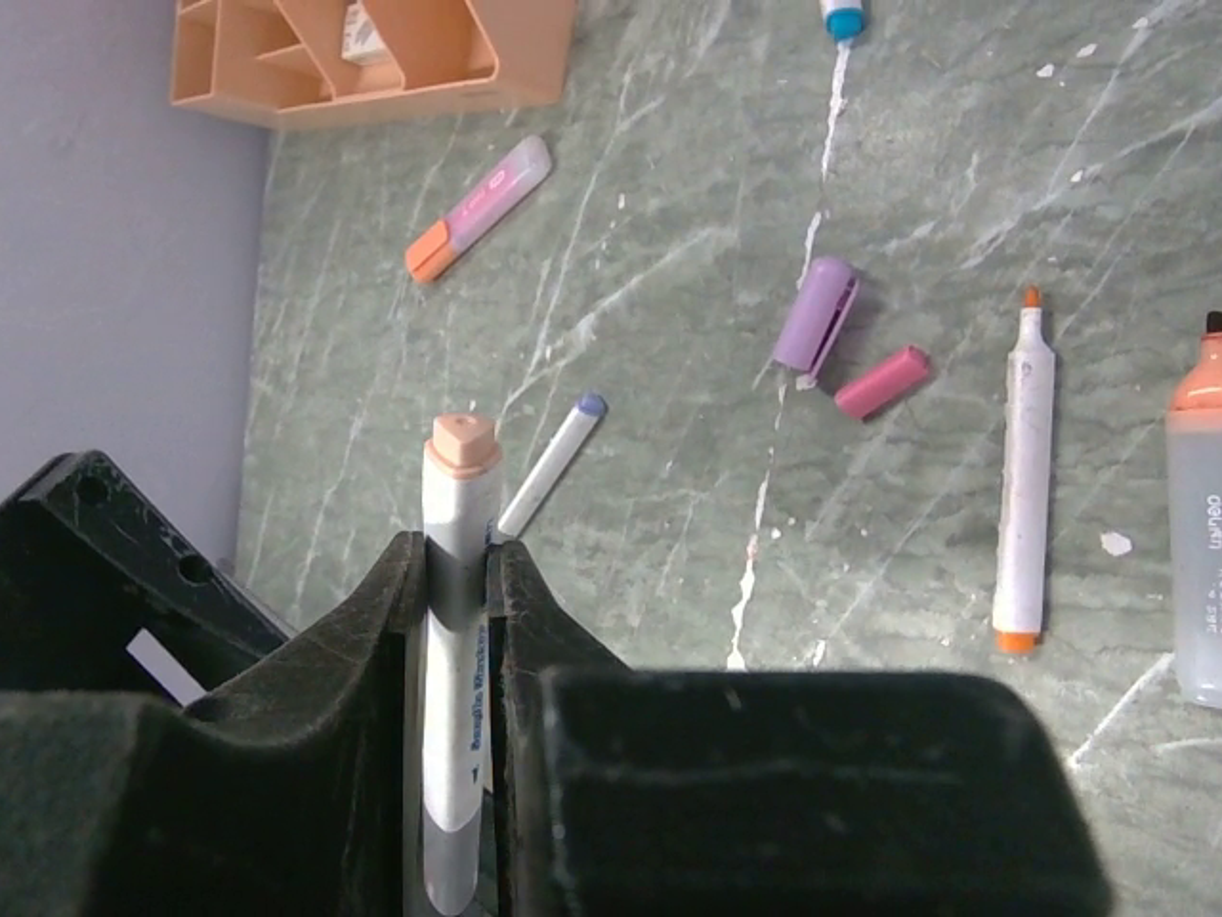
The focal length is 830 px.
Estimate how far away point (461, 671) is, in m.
0.154
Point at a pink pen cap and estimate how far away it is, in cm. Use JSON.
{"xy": [896, 373], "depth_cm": 28.1}
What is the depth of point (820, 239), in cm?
31.1
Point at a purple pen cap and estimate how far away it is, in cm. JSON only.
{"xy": [829, 291], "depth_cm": 28.9}
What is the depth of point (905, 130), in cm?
28.6
